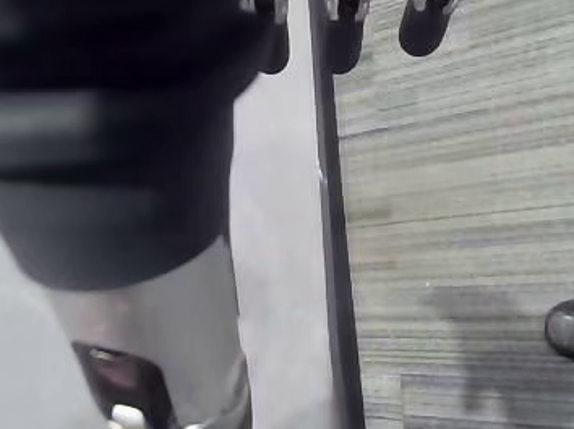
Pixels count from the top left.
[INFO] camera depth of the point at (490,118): 63.7 centimetres
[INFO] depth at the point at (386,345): 66.4 centimetres
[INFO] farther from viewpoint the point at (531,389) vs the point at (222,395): the point at (531,389)
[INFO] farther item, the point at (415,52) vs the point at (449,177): the point at (449,177)
